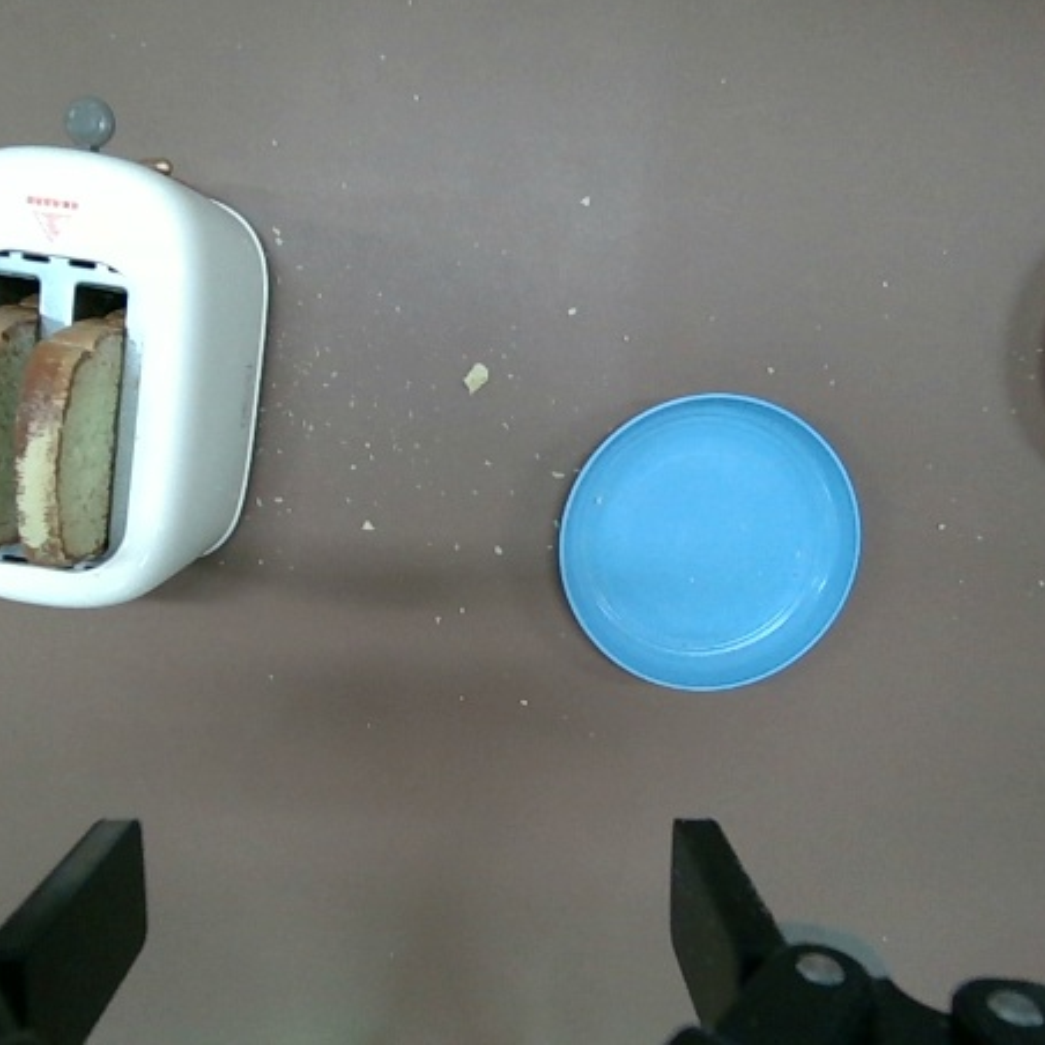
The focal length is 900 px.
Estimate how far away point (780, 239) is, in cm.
57.5
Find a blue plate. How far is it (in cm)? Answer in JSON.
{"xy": [708, 546], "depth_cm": 60.3}
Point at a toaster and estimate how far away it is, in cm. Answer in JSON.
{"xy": [98, 234], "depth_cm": 41.4}
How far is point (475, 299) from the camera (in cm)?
57.9
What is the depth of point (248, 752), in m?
0.627
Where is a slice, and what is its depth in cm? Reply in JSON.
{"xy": [72, 380], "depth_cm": 36.8}
